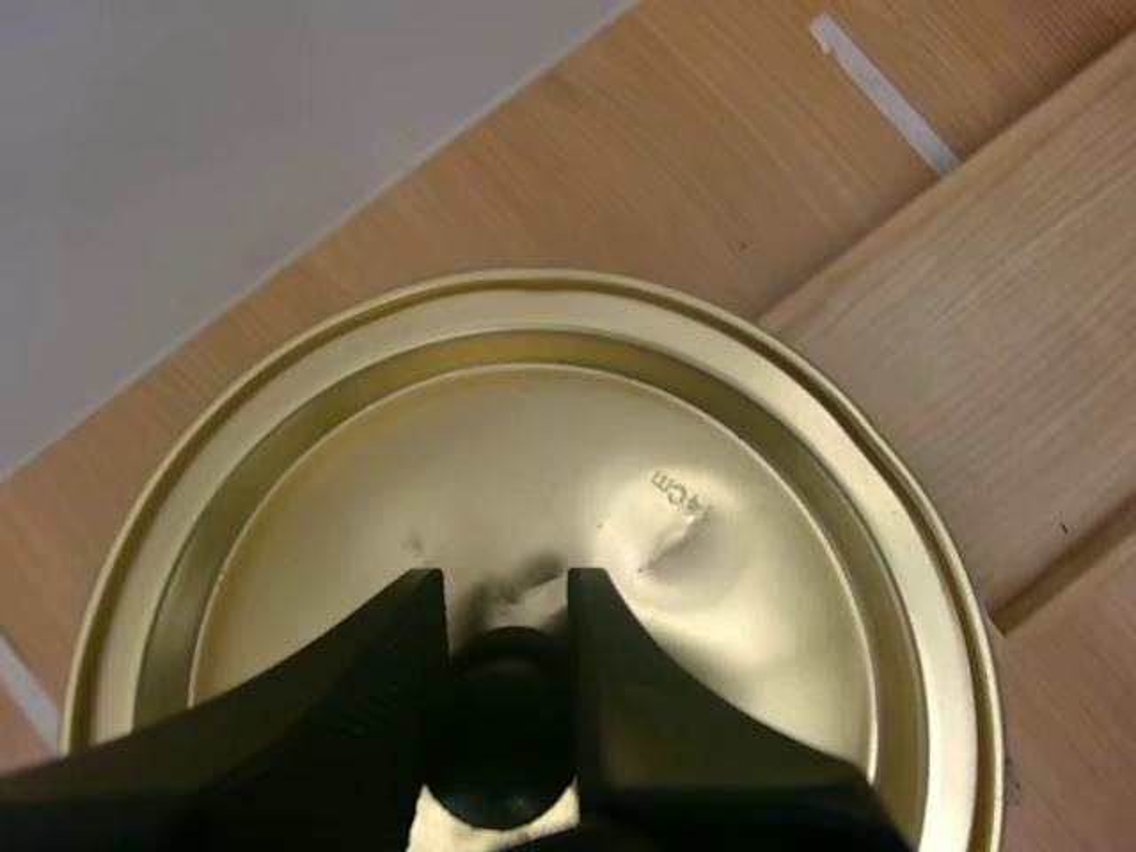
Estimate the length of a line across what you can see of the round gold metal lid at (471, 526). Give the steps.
Real size ~ 15.6 cm
Endpoints: (147, 487), (968, 587)
Size in pixels = sqrt((968 - 147)**2 + (587 - 487)**2) = 827 px
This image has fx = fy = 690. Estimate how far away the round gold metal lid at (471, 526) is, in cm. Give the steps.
Depth = focal length * real size / size in pixels = 690 * 15.6 / 827 = 13.0 cm
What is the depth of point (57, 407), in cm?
29.1
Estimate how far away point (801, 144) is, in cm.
30.2
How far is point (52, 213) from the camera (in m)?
0.303
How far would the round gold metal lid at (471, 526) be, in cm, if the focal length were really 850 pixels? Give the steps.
Depth = focal length * real size / size in pixels = 850 * 15.6 / 827 = 16.0 cm
